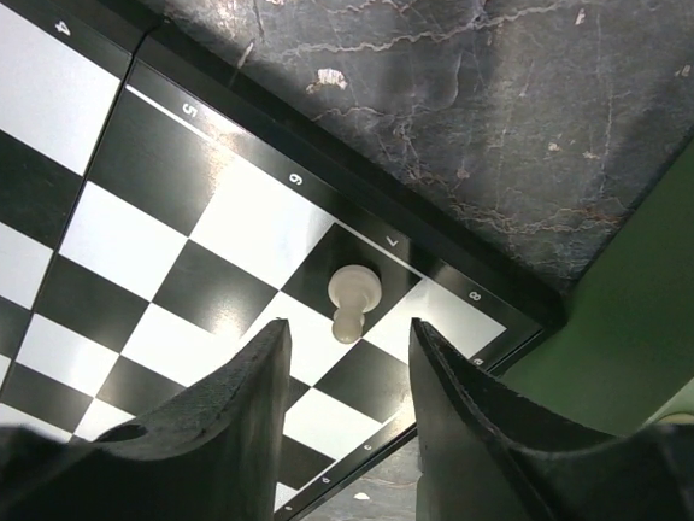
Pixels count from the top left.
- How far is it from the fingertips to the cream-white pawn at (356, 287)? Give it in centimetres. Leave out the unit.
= 1.3
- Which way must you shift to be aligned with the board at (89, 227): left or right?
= left
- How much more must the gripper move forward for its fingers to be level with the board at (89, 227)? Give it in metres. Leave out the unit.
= 0.028
